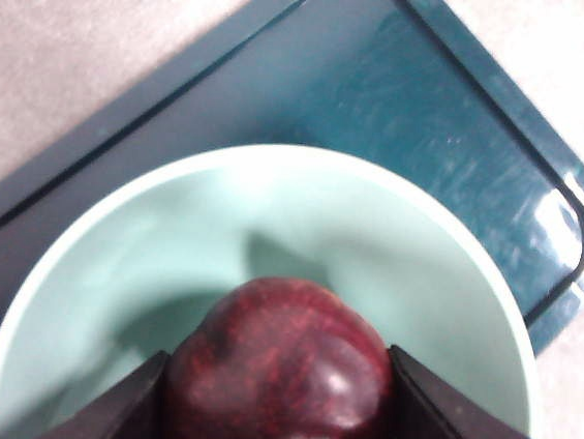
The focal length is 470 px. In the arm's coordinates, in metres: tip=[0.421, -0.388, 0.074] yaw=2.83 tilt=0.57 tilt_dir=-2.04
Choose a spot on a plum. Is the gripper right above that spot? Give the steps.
Plum: at (282, 388)
Where the gripper would land: (284, 362)
Error right in the image ≈ -0.003 m
Error up in the image ≈ -0.005 m
Image right, in the arm's axes = (cos(yaw), sin(yaw)) = (cos(2.83), sin(2.83)) = (-0.952, 0.307)
Image up, in the arm's axes = (-sin(yaw), cos(yaw)) = (-0.307, -0.952)
Move = error right × image right + error up × image up = -0.003 × (-0.952, 0.307) + (-0.005) × (-0.307, -0.952) = (0.004, 0.004) m
Target = tip + move = (0.421, -0.388) + (0.004, 0.004) = (0.425, -0.384) m
Distance to move = √(0.004² + 0.004²) = 0.006 m
Lined up (within 0.02 m)? 0.006 < 0.02, so yes
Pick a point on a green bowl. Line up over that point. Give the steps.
Green bowl: at (77, 279)
Where the gripper would land: (284, 362)
Error right in the image ≈ -0.050 m
Error up in the image ≈ 0.019 m
Image right, in the arm's axes = (cos(yaw), sin(yaw)) = (cos(2.83), sin(2.83)) = (-0.952, 0.307)
Image up, in the arm's axes = (-sin(yaw), cos(yaw)) = (-0.307, -0.952)
Move = error right × image right + error up × image up = -0.050 × (-0.952, 0.307) + 0.019 × (-0.307, -0.952) = (0.042, -0.033) m
Target = tip + move = (0.421, -0.388) + (0.042, -0.033) = (0.463, -0.421) m
Distance to move = √(0.042² + (-0.033)²) = 0.053 m
Lined up already (within 0.02 m)? 0.053 ≥ 0.02, so no
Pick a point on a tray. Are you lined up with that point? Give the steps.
Tray: at (437, 115)
Where the gripper would land: (284, 362)
Error right in the image ≈ 0.063 m
Error up in the image ≈ 0.089 m
Image right, in the arm's axes = (cos(yaw), sin(yaw)) = (cos(2.83), sin(2.83)) = (-0.952, 0.307)
Image up, in the arm's axes = (-sin(yaw), cos(yaw)) = (-0.307, -0.952)
Move = error right × image right + error up × image up = 0.063 × (-0.952, 0.307) + 0.089 × (-0.307, -0.952) = (-0.087, -0.065) m
Target = tip + move = (0.421, -0.388) + (-0.087, -0.065) = (0.334, -0.453) m
Distance to move = √((-0.087)² + (-0.065)²) = 0.109 m
Lined up (within 0.02 m)? 0.109 ≥ 0.02, so no
